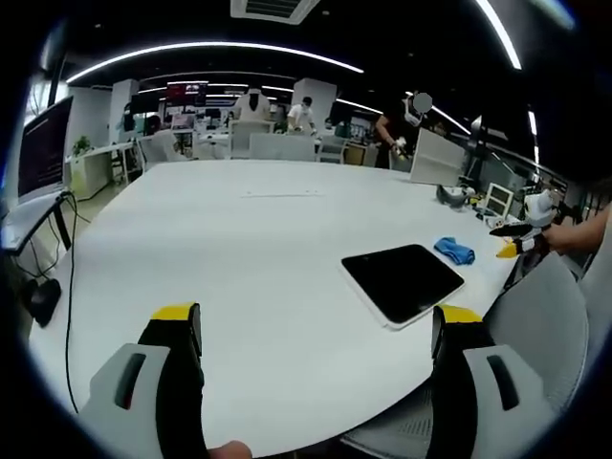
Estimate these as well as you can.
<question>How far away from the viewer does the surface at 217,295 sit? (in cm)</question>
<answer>The surface at 217,295 sits about 25.9 cm away.</answer>
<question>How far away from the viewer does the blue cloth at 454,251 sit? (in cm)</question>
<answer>The blue cloth at 454,251 sits about 41.3 cm away.</answer>
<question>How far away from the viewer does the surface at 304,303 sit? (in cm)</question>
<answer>The surface at 304,303 sits about 27.3 cm away.</answer>
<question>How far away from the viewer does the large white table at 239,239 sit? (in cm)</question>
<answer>The large white table at 239,239 sits about 40.4 cm away.</answer>
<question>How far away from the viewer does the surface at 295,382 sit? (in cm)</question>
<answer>The surface at 295,382 sits about 16.5 cm away.</answer>
